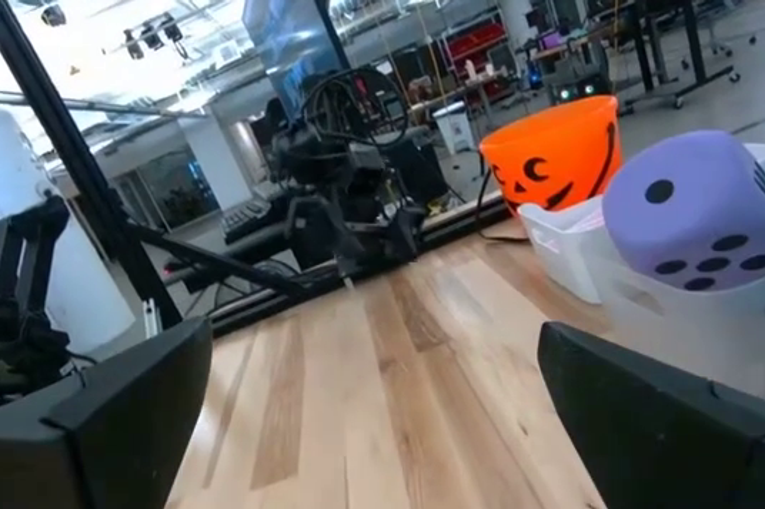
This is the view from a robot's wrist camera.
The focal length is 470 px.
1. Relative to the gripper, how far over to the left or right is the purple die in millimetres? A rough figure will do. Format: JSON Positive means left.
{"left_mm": -211}
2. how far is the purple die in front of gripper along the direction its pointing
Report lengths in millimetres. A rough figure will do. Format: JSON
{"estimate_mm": 178}
